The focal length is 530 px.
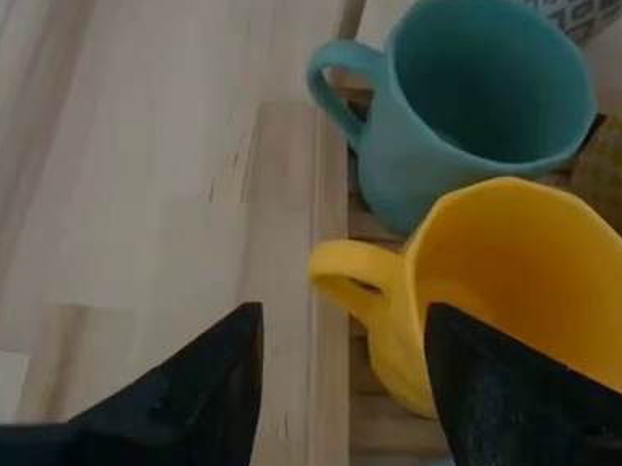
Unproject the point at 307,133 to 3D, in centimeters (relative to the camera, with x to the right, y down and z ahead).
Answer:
(-0.2, -5.8, 30.9)

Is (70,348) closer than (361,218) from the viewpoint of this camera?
Yes

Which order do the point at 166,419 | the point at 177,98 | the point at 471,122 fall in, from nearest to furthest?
the point at 166,419 < the point at 471,122 < the point at 177,98

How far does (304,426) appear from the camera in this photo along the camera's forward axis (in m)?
0.248

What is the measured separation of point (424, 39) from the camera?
0.781 ft

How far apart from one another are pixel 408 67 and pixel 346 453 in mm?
181

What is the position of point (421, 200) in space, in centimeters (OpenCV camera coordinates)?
(4.9, -1.4, 23.6)

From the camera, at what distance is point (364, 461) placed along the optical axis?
244 mm

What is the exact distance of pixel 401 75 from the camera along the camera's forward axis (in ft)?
0.815

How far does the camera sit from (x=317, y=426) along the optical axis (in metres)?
0.246

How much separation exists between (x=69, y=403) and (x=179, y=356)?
7.65 inches

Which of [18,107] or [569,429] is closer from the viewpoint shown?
[569,429]

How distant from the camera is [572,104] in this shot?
220 mm

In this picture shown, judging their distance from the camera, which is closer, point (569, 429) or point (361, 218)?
point (569, 429)

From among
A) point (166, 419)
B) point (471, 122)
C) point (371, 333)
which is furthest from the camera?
point (471, 122)

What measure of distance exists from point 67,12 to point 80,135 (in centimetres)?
9.0

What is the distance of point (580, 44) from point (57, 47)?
33.4 centimetres

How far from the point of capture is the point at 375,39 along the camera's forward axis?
1.123 feet

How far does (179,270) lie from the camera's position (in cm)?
26.9

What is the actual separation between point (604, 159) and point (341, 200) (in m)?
0.139

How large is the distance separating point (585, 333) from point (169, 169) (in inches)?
8.53

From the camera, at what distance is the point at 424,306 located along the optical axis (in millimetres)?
268

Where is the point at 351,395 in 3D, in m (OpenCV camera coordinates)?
(0.020, 0.079, 0.254)
